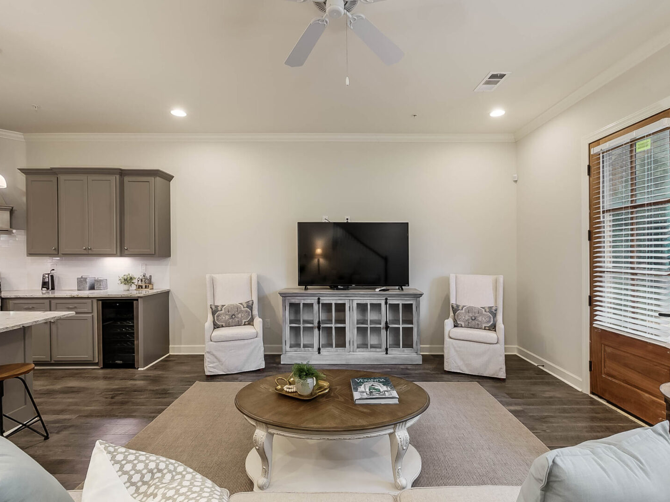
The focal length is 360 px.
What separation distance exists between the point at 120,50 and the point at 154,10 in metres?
0.68

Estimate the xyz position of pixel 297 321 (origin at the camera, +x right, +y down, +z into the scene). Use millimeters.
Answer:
(-468, 877, 4462)

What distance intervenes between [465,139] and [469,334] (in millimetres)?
2619

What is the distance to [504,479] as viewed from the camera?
6.75 feet

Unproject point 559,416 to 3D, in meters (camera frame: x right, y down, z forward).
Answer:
(1.81, 1.34, 2.86)

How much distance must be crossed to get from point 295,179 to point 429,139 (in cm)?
191

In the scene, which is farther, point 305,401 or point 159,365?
point 159,365

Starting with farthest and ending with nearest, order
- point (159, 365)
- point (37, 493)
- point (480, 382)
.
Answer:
1. point (159, 365)
2. point (480, 382)
3. point (37, 493)

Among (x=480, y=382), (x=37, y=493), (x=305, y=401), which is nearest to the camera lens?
(x=37, y=493)

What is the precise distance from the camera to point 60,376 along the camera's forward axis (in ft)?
13.2

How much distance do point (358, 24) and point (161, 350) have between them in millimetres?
4370

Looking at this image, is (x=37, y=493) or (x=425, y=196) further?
(x=425, y=196)

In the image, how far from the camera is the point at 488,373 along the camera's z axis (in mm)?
3833

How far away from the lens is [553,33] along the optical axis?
8.50ft

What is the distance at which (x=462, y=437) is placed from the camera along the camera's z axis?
256 centimetres

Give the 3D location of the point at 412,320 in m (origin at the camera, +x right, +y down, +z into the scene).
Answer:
(0.95, 0.86, 4.37)

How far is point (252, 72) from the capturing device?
3.18 m

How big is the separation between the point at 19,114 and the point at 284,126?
9.78 feet

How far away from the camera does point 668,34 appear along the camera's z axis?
251 centimetres

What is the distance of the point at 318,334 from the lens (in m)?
4.41

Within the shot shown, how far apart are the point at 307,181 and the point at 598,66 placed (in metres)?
3.28

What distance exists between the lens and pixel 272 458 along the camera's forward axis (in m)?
2.20

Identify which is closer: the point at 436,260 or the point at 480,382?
the point at 480,382
